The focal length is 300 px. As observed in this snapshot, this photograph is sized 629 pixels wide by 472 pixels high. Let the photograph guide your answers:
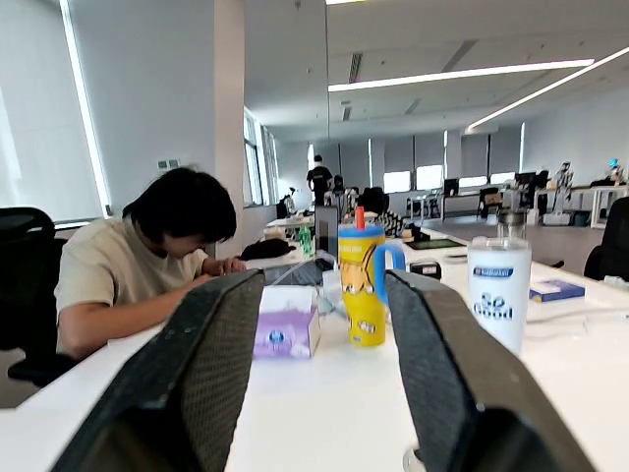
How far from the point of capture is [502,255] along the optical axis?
422 millimetres

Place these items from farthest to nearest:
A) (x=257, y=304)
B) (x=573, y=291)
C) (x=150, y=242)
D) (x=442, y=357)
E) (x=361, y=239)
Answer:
(x=150, y=242) > (x=573, y=291) > (x=361, y=239) > (x=257, y=304) > (x=442, y=357)

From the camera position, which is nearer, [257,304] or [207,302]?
[207,302]

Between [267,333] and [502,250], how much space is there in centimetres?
38.5

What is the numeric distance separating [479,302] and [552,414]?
1.511ft

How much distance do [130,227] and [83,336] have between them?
1.065ft

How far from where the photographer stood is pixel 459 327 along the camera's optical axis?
2.42 inches

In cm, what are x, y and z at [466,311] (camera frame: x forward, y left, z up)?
(6.6, -3.2, -1.2)

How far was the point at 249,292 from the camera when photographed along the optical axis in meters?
0.084

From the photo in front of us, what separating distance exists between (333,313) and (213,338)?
63.9 cm

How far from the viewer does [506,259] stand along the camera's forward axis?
420mm

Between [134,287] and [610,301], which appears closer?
[610,301]

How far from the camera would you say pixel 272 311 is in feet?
1.776

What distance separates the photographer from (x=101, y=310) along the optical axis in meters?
0.649

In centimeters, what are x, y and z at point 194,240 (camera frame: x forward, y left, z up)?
(84.4, 35.9, 4.7)

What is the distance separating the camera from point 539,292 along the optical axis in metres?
0.634

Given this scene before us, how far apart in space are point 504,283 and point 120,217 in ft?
3.053

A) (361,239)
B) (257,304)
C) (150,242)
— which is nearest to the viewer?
(257,304)

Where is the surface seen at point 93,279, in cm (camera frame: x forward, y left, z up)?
(69.0, 52.4, -5.3)

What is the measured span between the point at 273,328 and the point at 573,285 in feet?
2.127

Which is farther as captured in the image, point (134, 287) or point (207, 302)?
point (134, 287)

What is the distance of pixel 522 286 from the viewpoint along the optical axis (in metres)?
0.426

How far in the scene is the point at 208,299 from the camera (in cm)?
6.9
